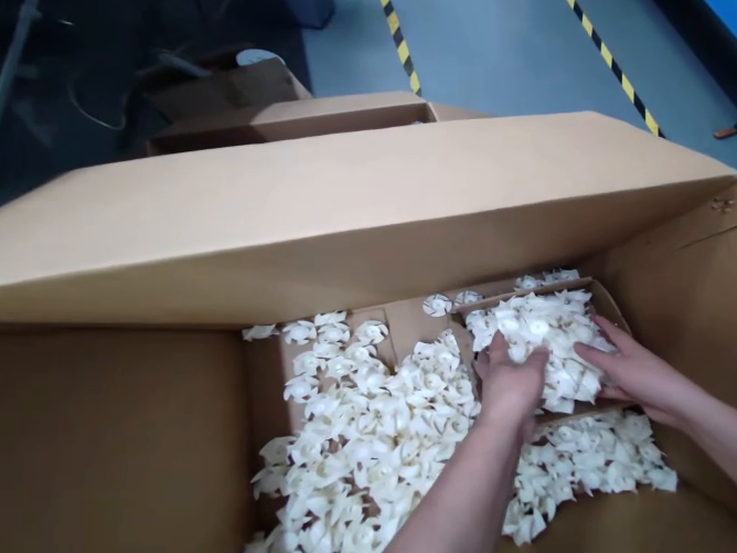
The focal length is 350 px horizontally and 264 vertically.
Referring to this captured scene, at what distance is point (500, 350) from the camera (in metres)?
0.356

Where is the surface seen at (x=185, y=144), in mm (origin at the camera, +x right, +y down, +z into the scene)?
(-331, -338, 760)

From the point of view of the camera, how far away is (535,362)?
31.2 centimetres

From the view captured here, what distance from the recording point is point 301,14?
121.6cm

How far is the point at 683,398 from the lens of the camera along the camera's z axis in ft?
0.730

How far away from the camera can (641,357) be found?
26.7 cm

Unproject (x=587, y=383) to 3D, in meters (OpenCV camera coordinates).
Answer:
(0.225, 0.152, 0.333)

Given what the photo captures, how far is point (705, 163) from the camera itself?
189 millimetres

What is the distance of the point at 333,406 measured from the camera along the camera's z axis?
51.7 centimetres

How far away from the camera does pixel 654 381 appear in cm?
24.5

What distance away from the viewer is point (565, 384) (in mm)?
337
